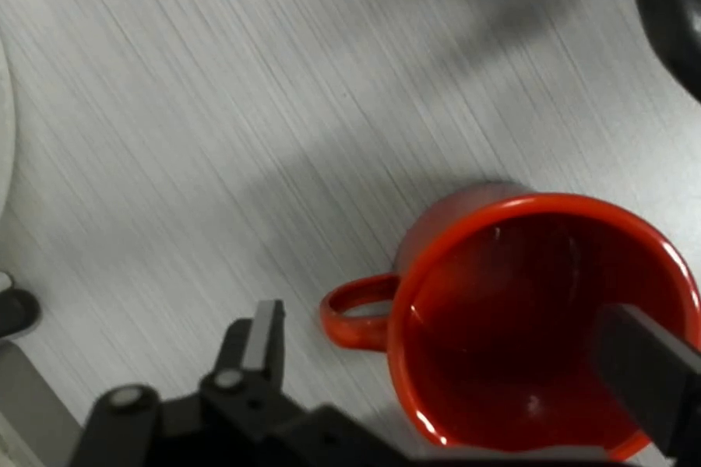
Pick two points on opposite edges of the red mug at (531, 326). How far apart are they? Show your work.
Real size: about 8.9 cm
Opposite edges: (422, 432), (642, 220)
Size in pixels = sqrt((642 - 422)^2 + (432 - 220)^2) = 306 px
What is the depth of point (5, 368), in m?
0.266
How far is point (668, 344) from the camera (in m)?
0.137
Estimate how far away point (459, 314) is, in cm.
25.0
